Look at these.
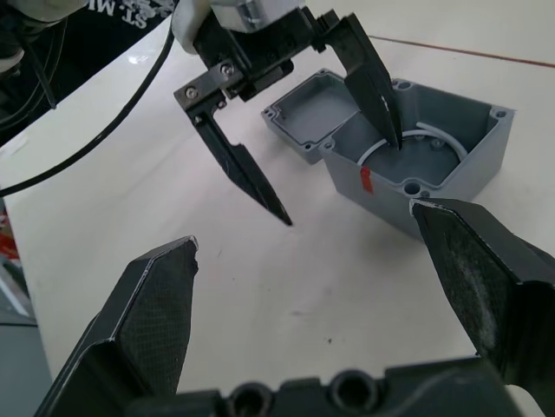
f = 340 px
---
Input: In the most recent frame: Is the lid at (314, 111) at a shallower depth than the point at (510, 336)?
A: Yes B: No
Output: B
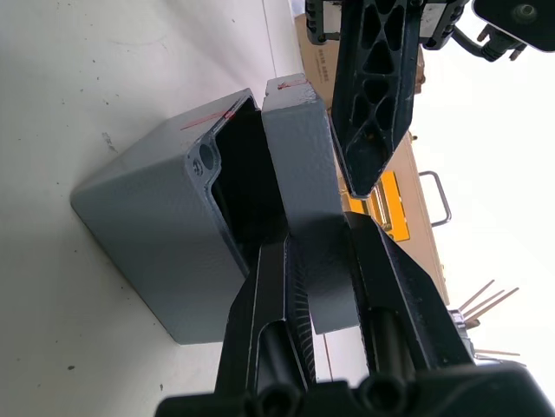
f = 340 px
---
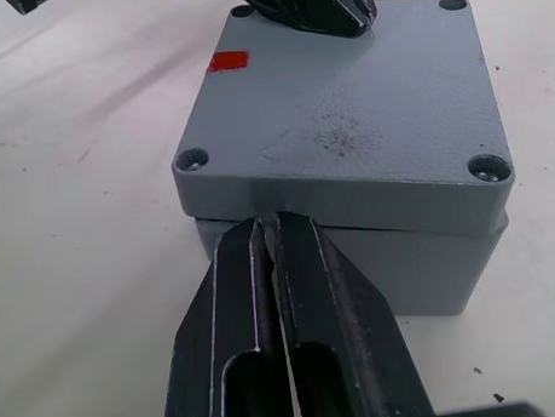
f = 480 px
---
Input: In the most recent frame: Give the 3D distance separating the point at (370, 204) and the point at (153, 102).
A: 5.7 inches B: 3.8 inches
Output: A
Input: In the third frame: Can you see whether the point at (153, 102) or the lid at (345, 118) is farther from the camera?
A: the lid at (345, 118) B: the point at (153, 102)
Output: B
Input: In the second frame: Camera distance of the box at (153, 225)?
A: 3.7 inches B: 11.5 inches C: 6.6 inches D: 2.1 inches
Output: A
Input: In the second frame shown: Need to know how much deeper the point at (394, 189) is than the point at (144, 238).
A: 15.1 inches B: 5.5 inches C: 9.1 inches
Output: A
